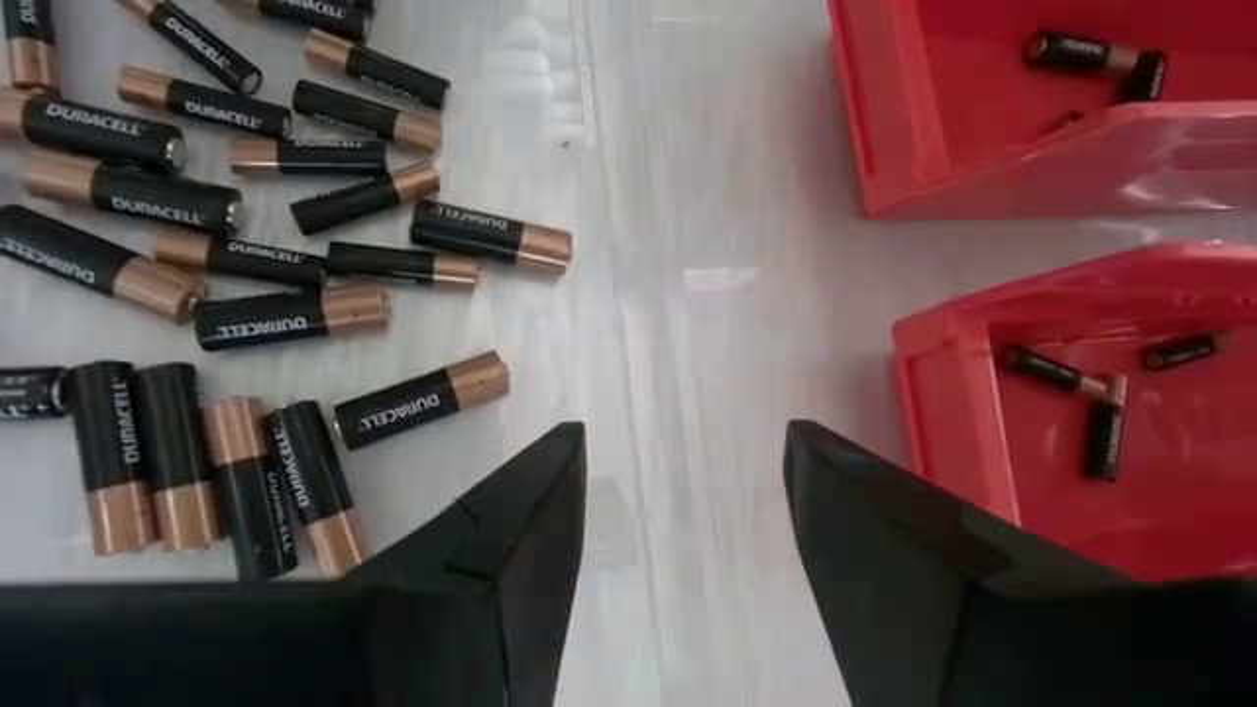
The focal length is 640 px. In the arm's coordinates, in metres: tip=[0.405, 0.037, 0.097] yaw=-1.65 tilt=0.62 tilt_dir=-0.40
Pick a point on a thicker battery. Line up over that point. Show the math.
Thicker battery: at (389, 411)
Going straight down, the gripper lands at: (591, 474)
Gap right in the image ≈ -0.059 m
Gap up in the image ≈ 0.015 m
Image right, in the arm's axes = (cos(yaw), sin(yaw)) = (cos(-1.65), sin(-1.65)) = (-0.079, -0.997)
Image up, in the arm's axes = (-sin(yaw), cos(yaw)) = (0.997, -0.079)
Move = gap right · image right + gap up · image up = -0.059 · (-0.079, -0.997) + 0.015 · (0.997, -0.079) = (0.020, 0.058) m
Goal = tip + move = (0.405, 0.037) + (0.020, 0.058) = (0.425, 0.095) m
Length of the move = √(0.020² + 0.058²) = 0.061 m
Already lined up (within 0.02 m)? 0.061 ≥ 0.02, so no
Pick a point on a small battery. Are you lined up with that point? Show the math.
Small battery: at (32, 401)
Going straight down, the gripper lands at: (591, 474)
Gap right in the image ≈ -0.145 m
Gap up in the image ≈ 0.015 m
Image right, in the arm's axes = (cos(yaw), sin(yaw)) = (cos(-1.65), sin(-1.65)) = (-0.079, -0.997)
Image up, in the arm's axes = (-sin(yaw), cos(yaw)) = (0.997, -0.079)
Move = gap right · image right + gap up · image up = -0.145 · (-0.079, -0.997) + 0.015 · (0.997, -0.079) = (0.026, 0.143) m
Goal = tip + move = (0.405, 0.037) + (0.026, 0.143) = (0.431, 0.180) m
Length of the move = √(0.026² + 0.143²) = 0.145 m
Lined up (within 0.02 m)? 0.145 ≥ 0.02, so no
